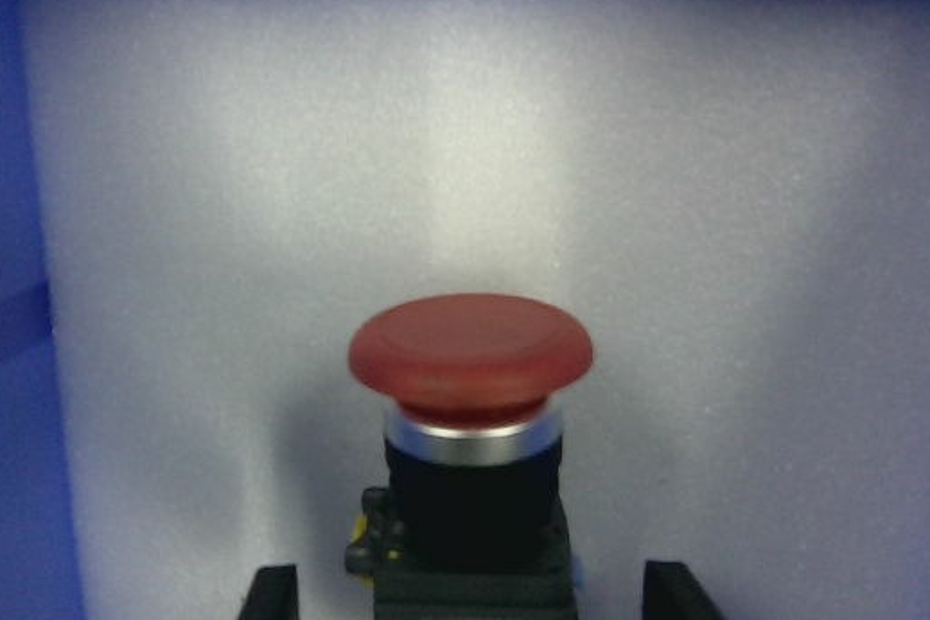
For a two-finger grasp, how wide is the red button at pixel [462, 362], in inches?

1.6

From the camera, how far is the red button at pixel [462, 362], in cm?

12.9

